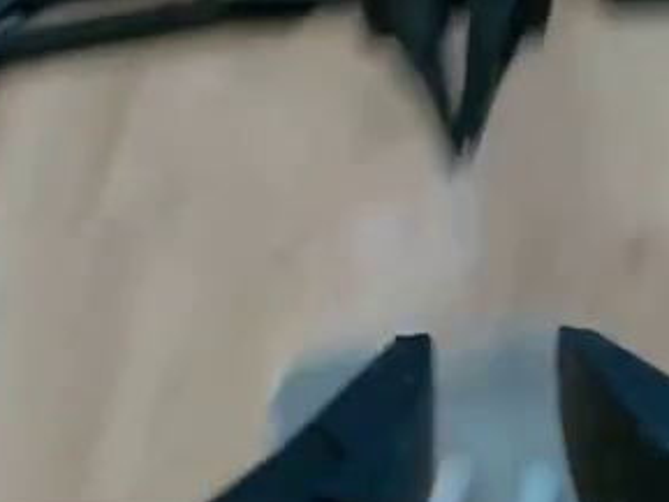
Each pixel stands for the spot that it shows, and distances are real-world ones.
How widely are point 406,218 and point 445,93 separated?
20.6 cm

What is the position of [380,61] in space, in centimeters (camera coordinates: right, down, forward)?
(3.2, -12.7, 49.7)

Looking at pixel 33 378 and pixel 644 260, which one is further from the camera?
pixel 33 378

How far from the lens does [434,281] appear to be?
0.415m

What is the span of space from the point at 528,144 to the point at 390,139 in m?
0.086

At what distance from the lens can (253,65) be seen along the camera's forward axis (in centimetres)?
52.7

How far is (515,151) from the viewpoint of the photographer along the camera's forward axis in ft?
1.434

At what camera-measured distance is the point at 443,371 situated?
39.0cm

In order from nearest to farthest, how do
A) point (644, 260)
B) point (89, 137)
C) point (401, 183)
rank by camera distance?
1. point (644, 260)
2. point (401, 183)
3. point (89, 137)

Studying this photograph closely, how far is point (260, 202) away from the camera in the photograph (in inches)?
18.60

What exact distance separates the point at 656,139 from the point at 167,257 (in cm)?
30.0

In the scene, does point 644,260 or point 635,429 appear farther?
point 644,260

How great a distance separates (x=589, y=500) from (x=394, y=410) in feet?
0.102

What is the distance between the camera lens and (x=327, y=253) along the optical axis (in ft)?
1.453

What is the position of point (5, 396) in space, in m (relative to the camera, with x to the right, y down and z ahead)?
(-0.188, 0.084, 0.461)

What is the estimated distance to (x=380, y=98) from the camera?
0.483 metres

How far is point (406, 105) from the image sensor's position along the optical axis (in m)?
0.475

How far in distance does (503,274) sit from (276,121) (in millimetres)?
187

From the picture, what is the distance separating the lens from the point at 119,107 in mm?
542

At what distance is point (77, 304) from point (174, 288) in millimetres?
63

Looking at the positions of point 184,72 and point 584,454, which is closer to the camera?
point 584,454

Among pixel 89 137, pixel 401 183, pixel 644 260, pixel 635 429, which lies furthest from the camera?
pixel 89 137

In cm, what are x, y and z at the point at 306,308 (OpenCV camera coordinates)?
(-1.4, 3.2, 43.0)
